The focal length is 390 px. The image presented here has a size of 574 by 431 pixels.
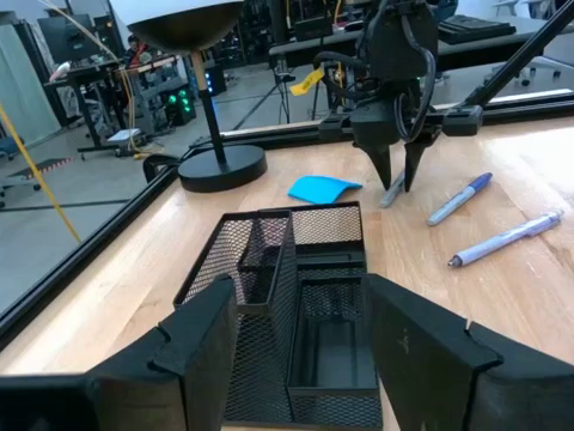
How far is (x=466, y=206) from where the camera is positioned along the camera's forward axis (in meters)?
0.457

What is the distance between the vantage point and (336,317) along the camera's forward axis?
32.9 centimetres

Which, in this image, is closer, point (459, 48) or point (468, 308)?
point (468, 308)

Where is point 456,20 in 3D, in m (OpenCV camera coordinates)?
(0.586, -0.677, 1.389)

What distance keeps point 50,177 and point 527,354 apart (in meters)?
5.015

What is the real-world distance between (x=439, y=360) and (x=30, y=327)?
0.428 meters

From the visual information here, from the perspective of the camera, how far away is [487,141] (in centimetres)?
62.6

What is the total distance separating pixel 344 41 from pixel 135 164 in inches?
134.47

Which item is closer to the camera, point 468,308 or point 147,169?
point 468,308

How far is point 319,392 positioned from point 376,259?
0.570ft

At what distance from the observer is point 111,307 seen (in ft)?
1.263

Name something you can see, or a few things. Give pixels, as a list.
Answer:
- organizer (293, 298)

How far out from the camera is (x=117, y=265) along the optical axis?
46.0 centimetres

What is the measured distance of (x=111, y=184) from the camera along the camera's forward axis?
141.99 inches

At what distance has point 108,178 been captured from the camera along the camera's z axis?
3.814 metres

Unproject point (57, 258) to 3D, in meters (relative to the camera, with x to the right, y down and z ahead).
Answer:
(-1.537, 0.284, 2.478)

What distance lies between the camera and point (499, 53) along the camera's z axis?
3.702ft

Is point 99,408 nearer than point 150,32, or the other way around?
point 99,408
